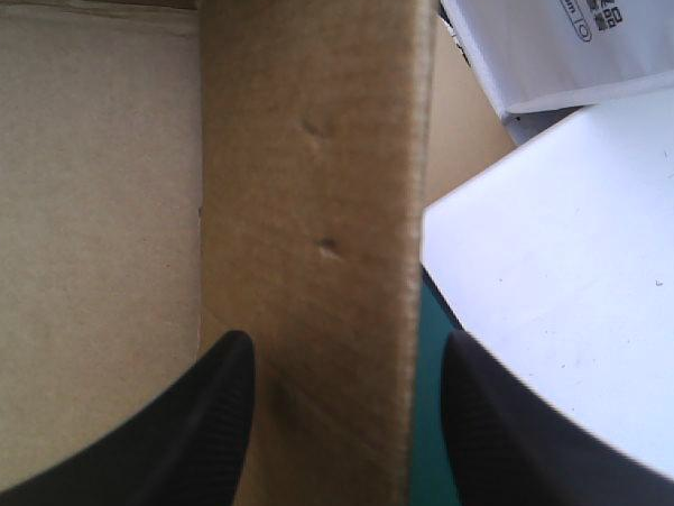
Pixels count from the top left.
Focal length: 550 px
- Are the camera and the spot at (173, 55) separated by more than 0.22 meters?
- Nope.
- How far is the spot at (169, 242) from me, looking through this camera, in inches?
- 7.2 inches.
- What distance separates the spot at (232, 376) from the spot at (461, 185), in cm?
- 12.3 centimeters.
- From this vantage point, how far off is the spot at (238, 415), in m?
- 0.107 meters.
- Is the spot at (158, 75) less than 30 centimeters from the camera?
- Yep.
